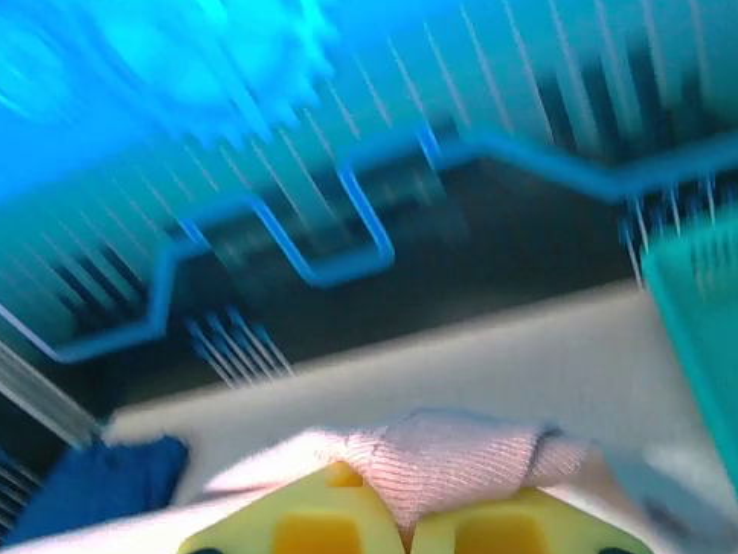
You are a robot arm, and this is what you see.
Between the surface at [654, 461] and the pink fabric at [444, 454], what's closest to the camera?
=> The pink fabric at [444, 454] is closer to the camera.
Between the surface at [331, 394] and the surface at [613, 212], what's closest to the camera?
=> The surface at [613, 212] is closer to the camera.
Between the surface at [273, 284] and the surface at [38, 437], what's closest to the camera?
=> The surface at [273, 284] is closer to the camera.
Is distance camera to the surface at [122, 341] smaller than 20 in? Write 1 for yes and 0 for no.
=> 0
